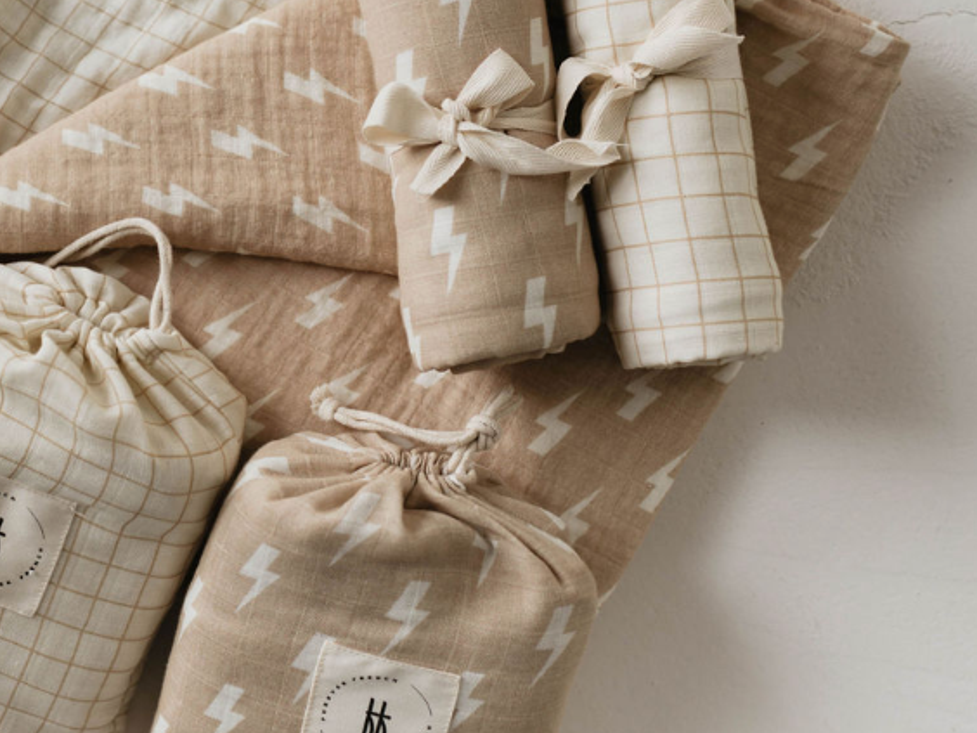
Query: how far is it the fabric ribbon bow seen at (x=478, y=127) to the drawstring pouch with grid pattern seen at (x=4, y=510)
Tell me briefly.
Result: Estimated: 0.240 meters.
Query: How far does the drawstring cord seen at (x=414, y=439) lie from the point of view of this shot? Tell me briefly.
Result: Maybe 0.758 meters.
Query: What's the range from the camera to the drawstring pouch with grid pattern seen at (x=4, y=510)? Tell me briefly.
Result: 0.733 meters.
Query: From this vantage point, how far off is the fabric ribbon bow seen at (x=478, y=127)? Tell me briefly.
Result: Approximately 0.695 meters.
